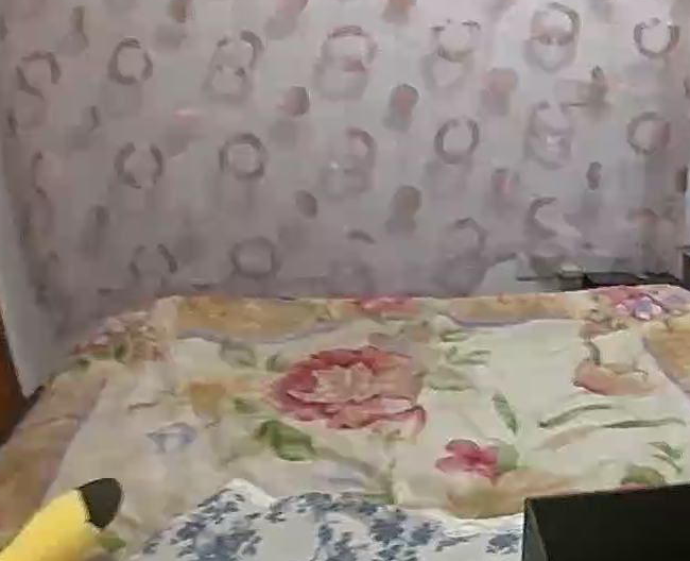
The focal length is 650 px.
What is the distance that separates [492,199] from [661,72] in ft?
2.301

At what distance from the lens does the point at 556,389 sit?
1.018 meters

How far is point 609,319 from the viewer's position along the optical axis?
4.090 ft

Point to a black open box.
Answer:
(658, 528)

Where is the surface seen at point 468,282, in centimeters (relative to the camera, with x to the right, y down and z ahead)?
(40.3, 0.3, 213.5)

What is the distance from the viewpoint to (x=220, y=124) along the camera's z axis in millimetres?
1955

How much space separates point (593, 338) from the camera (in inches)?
46.39

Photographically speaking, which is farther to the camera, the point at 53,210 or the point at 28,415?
the point at 53,210

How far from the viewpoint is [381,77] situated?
1934 mm

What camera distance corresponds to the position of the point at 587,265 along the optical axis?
2.095 meters

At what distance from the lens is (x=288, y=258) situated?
6.849 ft

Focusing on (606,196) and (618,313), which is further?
(606,196)

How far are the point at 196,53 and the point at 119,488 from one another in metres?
1.562

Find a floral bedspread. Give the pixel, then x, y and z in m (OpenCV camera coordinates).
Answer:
[402, 395], at (0.093, 0.185, 1.039)

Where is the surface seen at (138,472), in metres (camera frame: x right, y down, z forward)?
(-0.294, 0.243, 0.849)

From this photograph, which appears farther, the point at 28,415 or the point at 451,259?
the point at 451,259

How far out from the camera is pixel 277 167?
2001 millimetres

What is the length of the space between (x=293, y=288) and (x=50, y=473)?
4.363 feet

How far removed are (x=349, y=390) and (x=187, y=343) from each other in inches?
14.14
